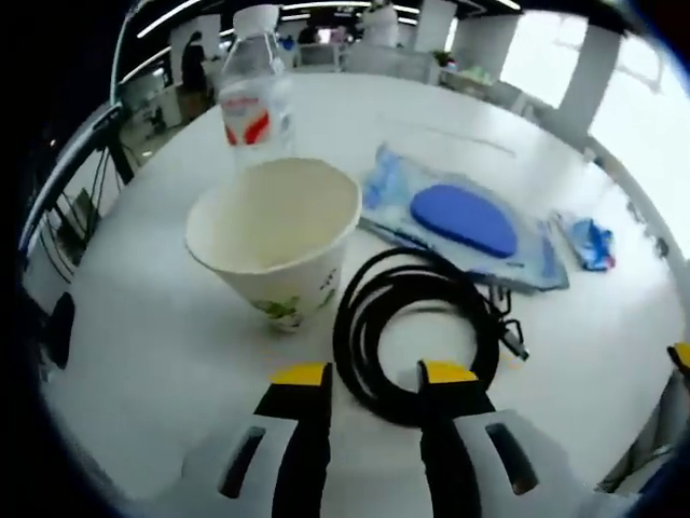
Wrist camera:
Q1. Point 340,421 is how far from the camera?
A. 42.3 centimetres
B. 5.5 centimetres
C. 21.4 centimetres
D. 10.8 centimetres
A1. D.

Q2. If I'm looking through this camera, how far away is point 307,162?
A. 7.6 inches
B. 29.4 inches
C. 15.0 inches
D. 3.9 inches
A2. D.

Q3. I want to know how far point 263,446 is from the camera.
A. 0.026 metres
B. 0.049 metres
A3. B.

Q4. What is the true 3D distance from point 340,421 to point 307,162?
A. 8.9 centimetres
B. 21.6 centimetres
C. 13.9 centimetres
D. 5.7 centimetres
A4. C.

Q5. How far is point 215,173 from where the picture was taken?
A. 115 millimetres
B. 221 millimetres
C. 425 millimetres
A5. B.

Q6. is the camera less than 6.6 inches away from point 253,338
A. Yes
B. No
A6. A.

